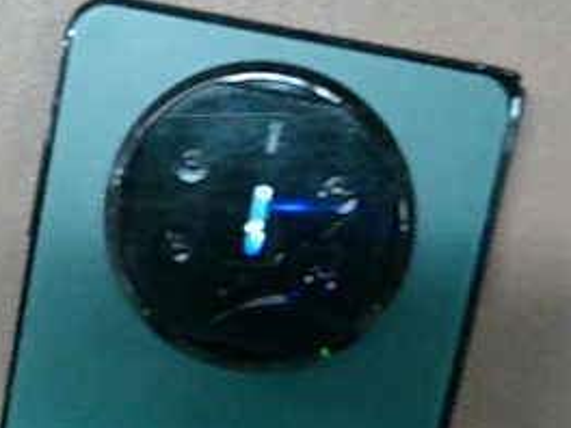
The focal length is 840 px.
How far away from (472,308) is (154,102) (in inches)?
2.31

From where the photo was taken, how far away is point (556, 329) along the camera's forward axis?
0.456 feet

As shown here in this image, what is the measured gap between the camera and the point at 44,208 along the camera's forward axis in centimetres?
13.1

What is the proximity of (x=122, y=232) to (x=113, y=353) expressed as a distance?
0.066ft

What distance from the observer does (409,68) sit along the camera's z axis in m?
0.127

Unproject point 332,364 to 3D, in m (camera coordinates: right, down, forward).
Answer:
(0.007, 0.024, 0.131)

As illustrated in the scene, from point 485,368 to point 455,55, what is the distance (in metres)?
0.052

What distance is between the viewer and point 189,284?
12.7cm

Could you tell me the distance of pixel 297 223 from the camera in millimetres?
126

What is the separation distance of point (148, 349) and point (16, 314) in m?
0.027

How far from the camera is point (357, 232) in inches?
4.97

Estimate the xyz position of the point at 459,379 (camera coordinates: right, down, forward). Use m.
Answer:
(0.028, 0.026, 0.133)

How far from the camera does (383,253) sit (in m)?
0.127

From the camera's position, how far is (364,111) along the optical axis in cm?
12.6

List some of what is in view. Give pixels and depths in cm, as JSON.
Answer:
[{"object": "green phone", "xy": [219, 424], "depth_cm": 13.3}]
